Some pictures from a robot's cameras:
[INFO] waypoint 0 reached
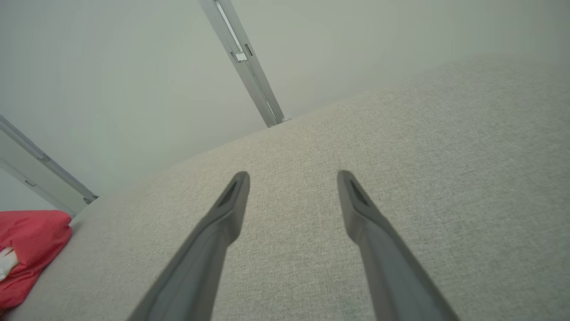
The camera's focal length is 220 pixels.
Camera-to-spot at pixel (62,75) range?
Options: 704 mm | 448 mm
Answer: 704 mm
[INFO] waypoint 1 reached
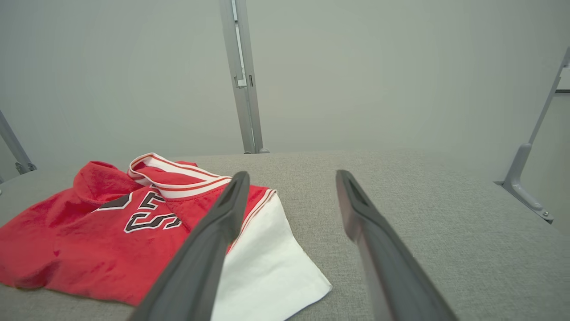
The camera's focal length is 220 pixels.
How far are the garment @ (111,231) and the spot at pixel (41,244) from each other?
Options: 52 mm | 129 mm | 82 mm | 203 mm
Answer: 82 mm
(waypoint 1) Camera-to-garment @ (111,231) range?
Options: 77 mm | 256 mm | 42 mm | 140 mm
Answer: 256 mm
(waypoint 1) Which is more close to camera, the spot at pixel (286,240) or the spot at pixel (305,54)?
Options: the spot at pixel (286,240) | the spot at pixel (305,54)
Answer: the spot at pixel (286,240)
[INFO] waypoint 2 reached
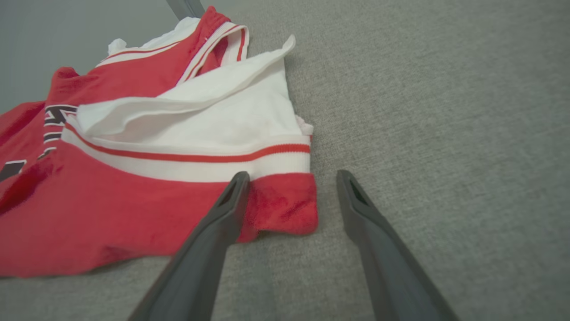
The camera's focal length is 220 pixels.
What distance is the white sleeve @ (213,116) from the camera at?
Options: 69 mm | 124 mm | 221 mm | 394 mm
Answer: 124 mm
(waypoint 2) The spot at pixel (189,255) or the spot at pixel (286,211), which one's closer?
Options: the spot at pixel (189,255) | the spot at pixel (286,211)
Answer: the spot at pixel (189,255)
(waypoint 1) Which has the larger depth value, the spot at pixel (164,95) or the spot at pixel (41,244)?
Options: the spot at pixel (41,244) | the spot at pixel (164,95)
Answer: the spot at pixel (164,95)
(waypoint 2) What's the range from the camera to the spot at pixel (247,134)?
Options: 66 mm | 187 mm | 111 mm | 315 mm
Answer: 111 mm
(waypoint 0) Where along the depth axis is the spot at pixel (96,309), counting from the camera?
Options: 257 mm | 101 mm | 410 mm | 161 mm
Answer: 257 mm
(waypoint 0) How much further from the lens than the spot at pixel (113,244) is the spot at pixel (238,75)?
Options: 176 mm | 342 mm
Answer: 342 mm
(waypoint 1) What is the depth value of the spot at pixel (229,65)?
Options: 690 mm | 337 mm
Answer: 690 mm
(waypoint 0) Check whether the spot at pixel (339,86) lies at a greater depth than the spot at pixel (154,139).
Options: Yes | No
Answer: No
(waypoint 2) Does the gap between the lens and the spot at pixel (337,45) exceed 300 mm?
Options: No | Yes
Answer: No
